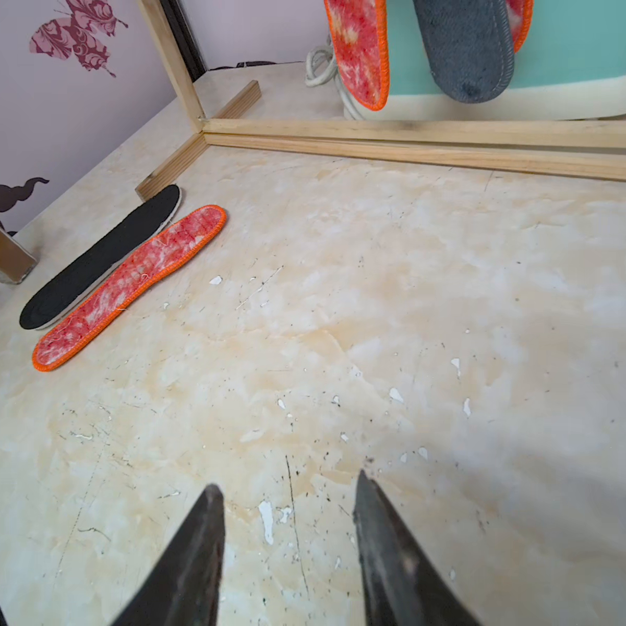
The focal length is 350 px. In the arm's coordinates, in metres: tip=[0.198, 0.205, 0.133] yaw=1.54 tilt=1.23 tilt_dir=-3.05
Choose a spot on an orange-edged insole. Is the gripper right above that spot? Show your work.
Orange-edged insole: at (170, 249)
Spot straight below the gripper: (362, 571)
Offset right in the image ≈ -0.174 m
Offset up in the image ≈ 0.275 m
Image right, in the arm's axes = (cos(yaw), sin(yaw)) = (cos(1.54), sin(1.54)) = (0.031, 1.000)
Image up, in the arm's axes = (-sin(yaw), cos(yaw)) = (-1.000, 0.031)
Move = offset right · image right + offset up · image up = -0.174 · (0.031, 1.000) + 0.275 · (-1.000, 0.031) = (-0.280, -0.165) m
Goal = tip + move = (0.198, 0.205) + (-0.280, -0.165) = (-0.082, 0.040) m
Distance to move = √((-0.280)² + (-0.165)²) = 0.325 m
Lined up (within 0.02 m)? 0.325 ≥ 0.02, so no
